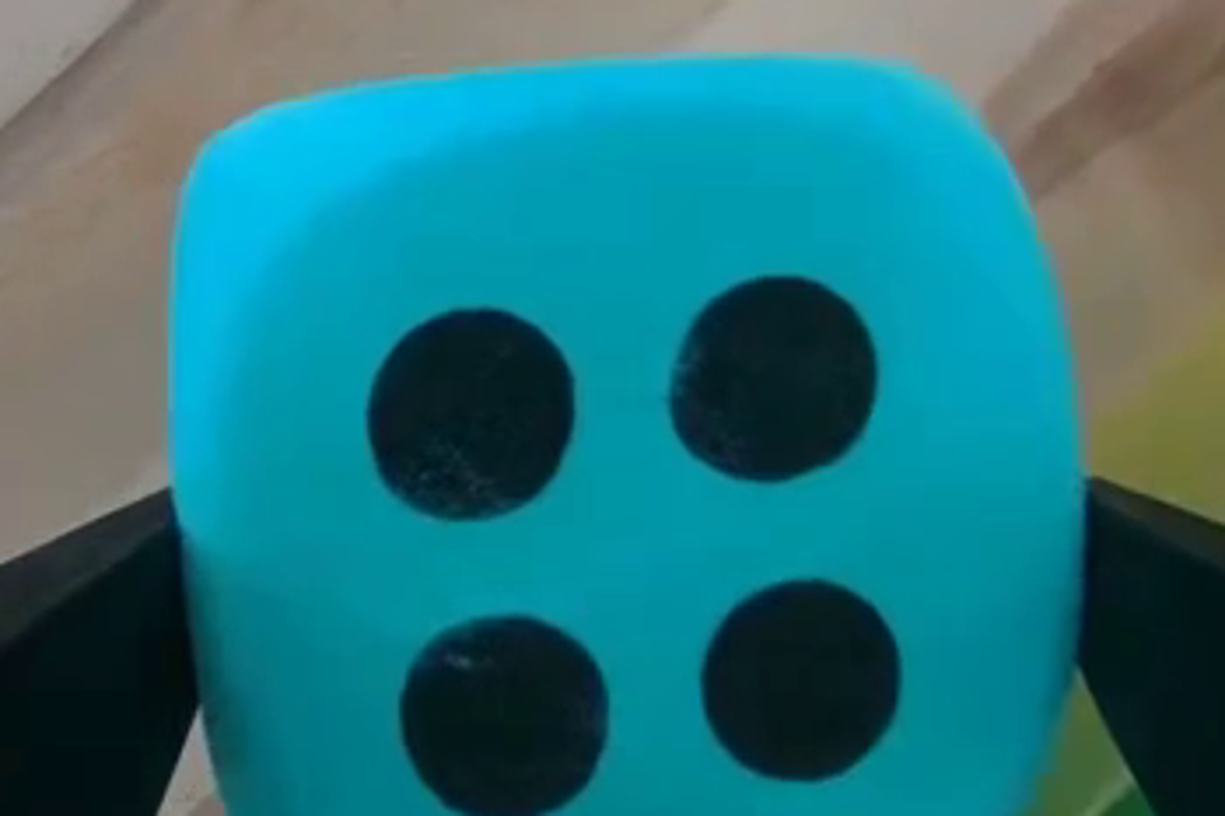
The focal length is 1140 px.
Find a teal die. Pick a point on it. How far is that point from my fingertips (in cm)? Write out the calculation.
Where the fingertips would meet: at (647, 519), depth ~ 11.0 cm
Teal die: at (617, 495), depth ~ 9.2 cm
Forward = object depth - fingertip depth = 9.2 - 11.0 = -1.8 cm
Right of the fingertips ~ -0.4 cm
Down from the fingertips ~ -0.5 cm
Total distance = sqrt(forward**2 + right**2 + down**2) = sqrt((-1.8)**2 + (-0.4)**2 + (-0.5)**2) = 1.9 cm
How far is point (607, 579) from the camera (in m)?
0.093
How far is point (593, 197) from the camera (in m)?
0.090
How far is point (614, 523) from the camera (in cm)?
9.2
